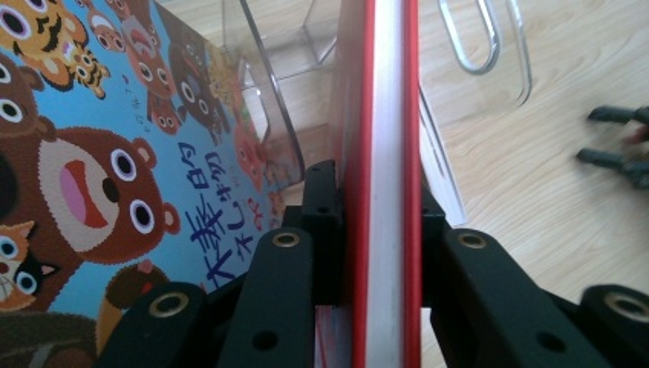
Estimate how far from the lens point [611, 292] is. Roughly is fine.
61 millimetres.
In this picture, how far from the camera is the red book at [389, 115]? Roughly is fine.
76 millimetres.
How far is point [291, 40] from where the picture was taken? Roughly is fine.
326 millimetres.
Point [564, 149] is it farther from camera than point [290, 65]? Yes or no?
Yes.
